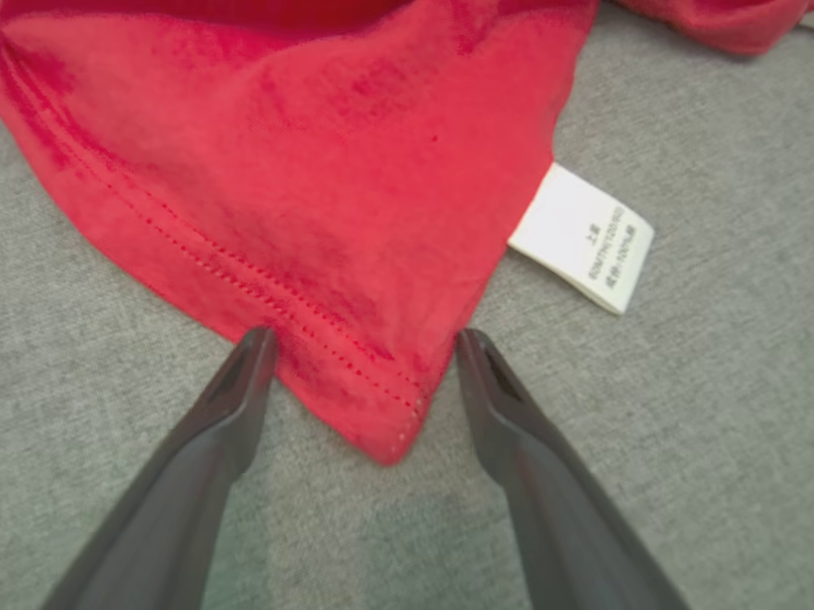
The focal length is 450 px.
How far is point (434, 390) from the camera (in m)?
0.10
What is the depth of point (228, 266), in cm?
10.3
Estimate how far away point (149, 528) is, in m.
0.06
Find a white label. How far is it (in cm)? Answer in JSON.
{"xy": [583, 237], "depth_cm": 10.5}
